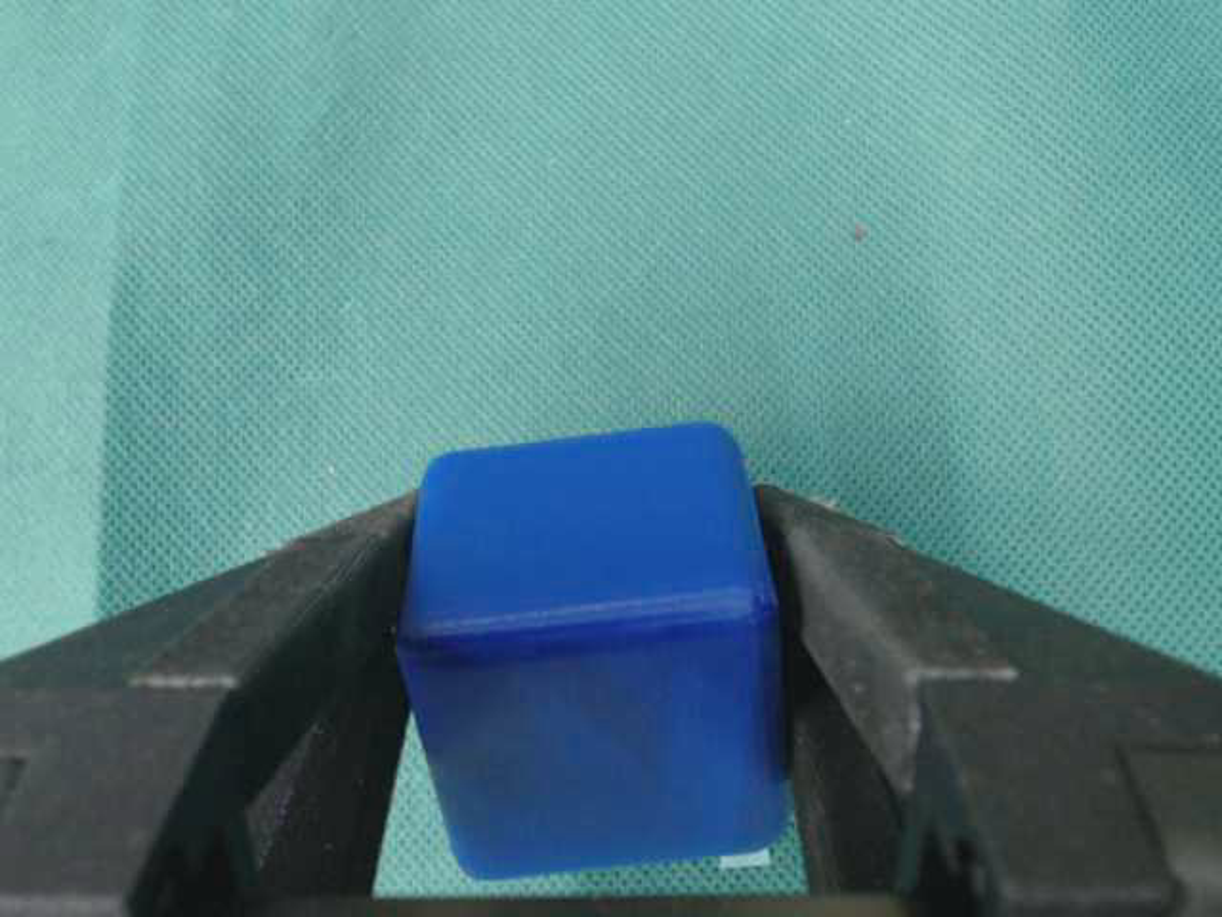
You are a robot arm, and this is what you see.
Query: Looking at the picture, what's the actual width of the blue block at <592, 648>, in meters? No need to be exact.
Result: approx. 0.04 meters
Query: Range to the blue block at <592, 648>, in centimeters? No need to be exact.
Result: approx. 13 centimeters
